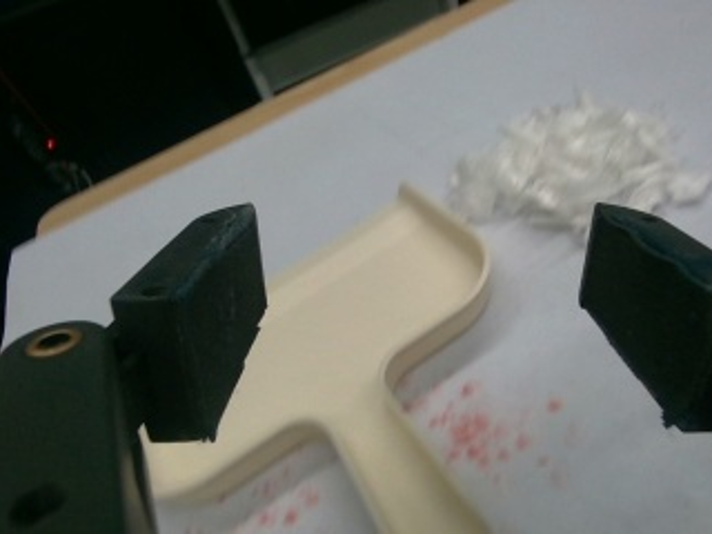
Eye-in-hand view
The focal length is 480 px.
**Question:** What's the distance to the dustpan at (372, 323) from the camera position? No need to be exact.
**Answer:** About 225 mm.

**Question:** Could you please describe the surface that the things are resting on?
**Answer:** They are resting on a table with a white covering and a light wood-coloured edge.

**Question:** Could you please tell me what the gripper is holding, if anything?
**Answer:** Nothing; its jaws are open

**Question:** Calculate the distance from the surface at (621, 319) to the dustpan at (372, 323). No need to be exact.
**Answer:** About 140 mm.

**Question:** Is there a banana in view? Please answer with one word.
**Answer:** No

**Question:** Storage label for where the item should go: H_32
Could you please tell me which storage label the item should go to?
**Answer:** The item should go to the location labelled H_32.

